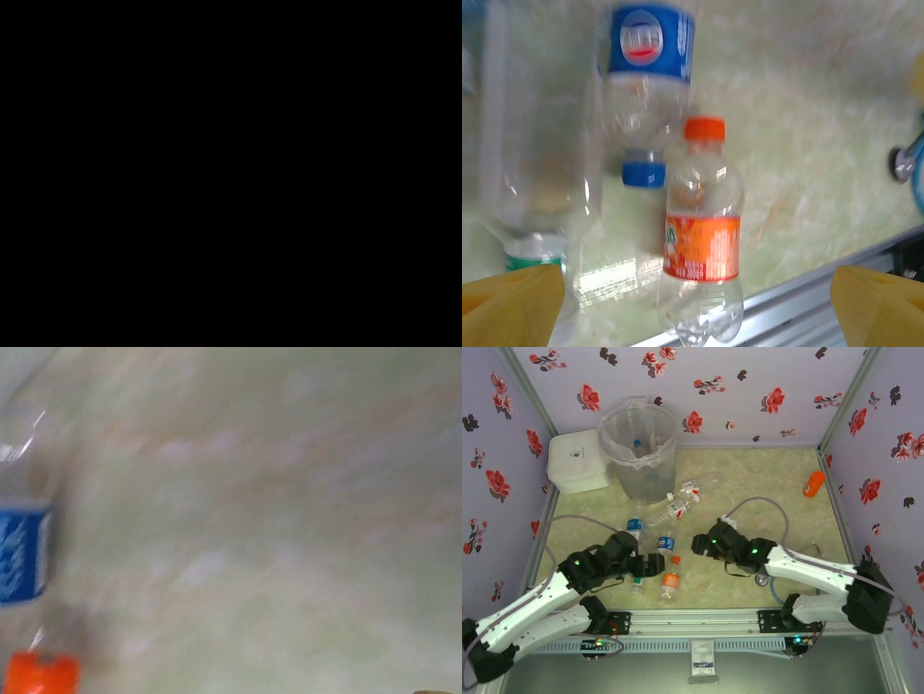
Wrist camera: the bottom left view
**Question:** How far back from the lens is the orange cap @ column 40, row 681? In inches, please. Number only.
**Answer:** 7.6

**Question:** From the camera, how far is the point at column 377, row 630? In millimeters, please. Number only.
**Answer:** 189

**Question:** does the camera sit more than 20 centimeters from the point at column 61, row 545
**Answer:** Yes.

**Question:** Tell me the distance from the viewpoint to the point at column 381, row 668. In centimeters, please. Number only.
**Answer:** 18.7

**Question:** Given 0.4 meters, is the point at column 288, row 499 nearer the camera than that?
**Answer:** Yes.

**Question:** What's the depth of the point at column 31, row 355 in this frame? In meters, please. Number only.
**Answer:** 0.259

